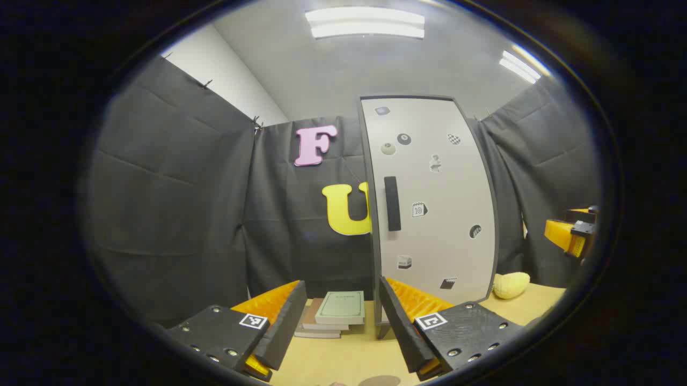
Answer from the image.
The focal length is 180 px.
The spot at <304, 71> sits 176.1 cm from the camera.
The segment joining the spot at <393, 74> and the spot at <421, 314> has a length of 267.1 cm.
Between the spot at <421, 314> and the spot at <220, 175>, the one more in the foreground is the spot at <421, 314>.
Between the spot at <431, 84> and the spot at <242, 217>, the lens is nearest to the spot at <242, 217>.
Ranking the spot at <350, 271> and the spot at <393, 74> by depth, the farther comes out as the spot at <393, 74>.
